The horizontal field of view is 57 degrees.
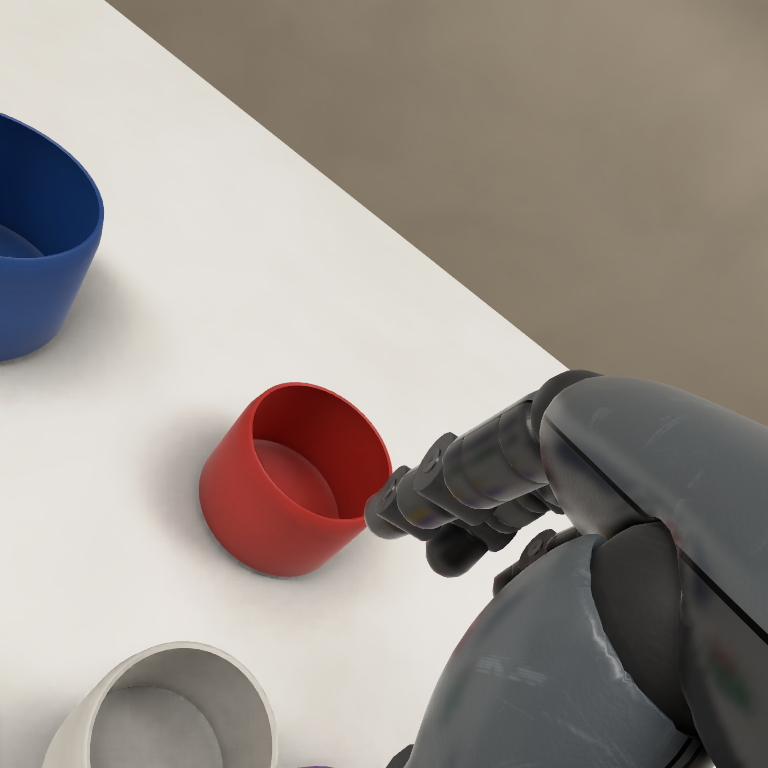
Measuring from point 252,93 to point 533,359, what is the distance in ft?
4.38

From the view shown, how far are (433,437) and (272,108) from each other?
145.4 cm

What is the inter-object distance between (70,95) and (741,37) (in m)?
1.39

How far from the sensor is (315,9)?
5.315 ft

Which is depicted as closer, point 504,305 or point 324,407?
point 324,407

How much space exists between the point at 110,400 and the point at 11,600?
0.424ft

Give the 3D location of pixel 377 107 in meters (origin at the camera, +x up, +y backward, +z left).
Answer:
(0.668, -1.704, 0.016)

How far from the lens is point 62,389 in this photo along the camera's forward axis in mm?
397

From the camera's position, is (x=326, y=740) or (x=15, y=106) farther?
(x=15, y=106)

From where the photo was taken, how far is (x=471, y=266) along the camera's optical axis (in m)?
1.86

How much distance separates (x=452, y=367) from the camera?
2.108ft

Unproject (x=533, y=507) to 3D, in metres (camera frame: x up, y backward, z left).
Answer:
(-0.034, -0.192, -0.041)

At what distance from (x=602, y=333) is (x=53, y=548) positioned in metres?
1.71

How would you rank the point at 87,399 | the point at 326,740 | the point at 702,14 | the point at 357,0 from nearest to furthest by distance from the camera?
the point at 326,740
the point at 87,399
the point at 702,14
the point at 357,0

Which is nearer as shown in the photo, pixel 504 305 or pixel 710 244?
pixel 710 244

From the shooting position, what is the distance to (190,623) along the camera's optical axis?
14.05 inches

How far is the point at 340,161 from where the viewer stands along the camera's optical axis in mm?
1804

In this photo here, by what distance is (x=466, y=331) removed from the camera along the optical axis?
2.287ft

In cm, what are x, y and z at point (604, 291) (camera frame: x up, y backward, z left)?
(23.6, -180.4, -56.4)

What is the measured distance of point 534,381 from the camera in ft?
2.34

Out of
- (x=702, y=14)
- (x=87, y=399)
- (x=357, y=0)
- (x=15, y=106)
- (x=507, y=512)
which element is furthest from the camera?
(x=357, y=0)

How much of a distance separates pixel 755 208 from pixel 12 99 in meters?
1.56

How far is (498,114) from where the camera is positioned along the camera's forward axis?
1.64m
